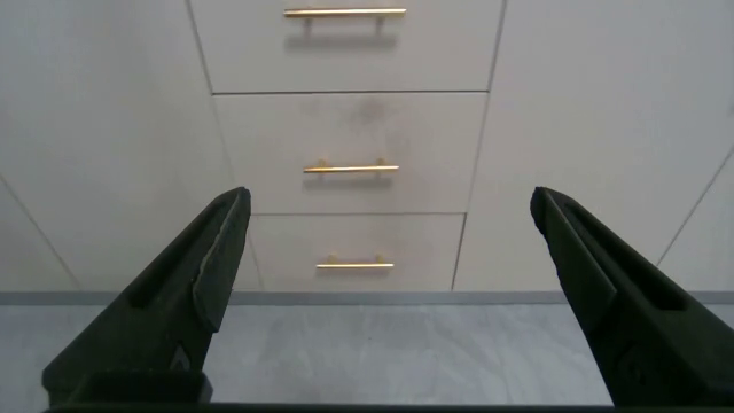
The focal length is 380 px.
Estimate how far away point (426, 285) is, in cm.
77.1
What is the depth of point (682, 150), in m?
0.576
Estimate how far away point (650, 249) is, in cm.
70.5
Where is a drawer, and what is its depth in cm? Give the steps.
Position in the image: (424, 51)
Edge pixels: (202, 46), (493, 46)
Span in the image = 493 - 202 = 291 px
Physical span ≈ 38.5 cm
Depth = focal length × physical span / span in the image = 380 × 38.5 / 291 = 50.3 cm
